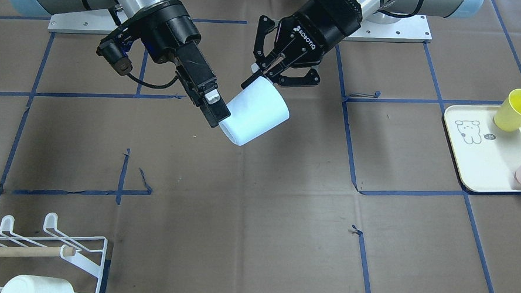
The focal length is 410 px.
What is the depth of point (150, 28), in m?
0.535
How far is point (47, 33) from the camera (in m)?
1.046
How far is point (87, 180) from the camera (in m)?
0.853
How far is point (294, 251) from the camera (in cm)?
80.1
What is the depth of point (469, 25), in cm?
113.0
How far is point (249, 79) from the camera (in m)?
0.584
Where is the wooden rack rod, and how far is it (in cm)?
(61, 250), 60.8 cm
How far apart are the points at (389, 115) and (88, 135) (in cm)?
69.2
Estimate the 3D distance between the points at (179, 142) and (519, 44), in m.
0.927
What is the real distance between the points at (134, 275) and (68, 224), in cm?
17.1
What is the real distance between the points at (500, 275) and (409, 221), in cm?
19.6
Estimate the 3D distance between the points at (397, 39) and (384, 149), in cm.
33.9
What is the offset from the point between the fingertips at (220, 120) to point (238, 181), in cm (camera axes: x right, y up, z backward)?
0.0, -12.2, -29.0
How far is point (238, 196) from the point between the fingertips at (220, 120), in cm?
31.5
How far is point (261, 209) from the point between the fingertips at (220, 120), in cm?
31.8
